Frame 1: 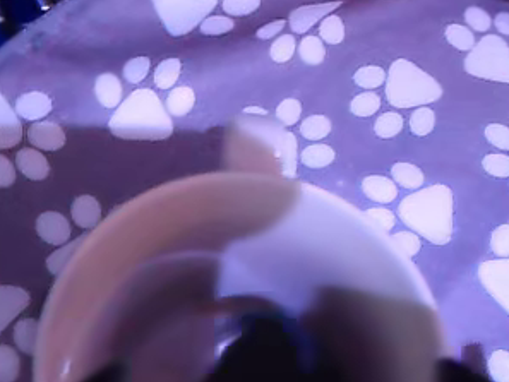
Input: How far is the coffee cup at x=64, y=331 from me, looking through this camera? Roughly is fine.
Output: 15cm
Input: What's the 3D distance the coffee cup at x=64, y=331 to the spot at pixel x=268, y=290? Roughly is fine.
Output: 7cm
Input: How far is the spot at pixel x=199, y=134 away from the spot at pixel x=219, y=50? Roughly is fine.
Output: 3cm
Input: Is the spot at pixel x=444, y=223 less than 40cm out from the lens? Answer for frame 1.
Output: yes
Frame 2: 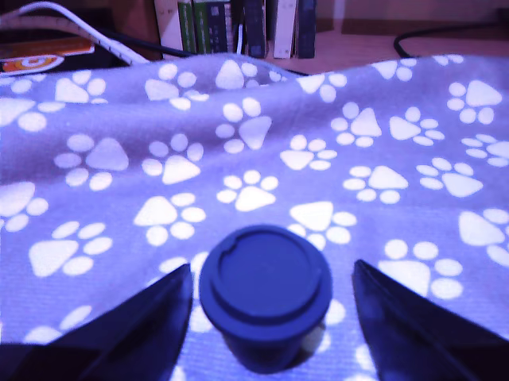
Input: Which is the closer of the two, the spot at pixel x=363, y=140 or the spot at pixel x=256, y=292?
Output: the spot at pixel x=256, y=292
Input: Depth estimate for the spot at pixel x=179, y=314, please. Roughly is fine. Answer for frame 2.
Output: 11cm
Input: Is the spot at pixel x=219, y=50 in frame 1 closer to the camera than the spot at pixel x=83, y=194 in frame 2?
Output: no
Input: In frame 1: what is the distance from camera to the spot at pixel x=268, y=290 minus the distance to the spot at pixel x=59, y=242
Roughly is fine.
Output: -3cm
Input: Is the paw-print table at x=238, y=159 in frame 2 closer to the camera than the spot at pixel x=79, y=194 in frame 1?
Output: yes
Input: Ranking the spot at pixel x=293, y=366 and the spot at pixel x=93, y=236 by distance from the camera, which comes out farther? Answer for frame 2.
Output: the spot at pixel x=93, y=236
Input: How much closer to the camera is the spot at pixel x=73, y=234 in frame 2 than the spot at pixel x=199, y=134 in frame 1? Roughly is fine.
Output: 10cm
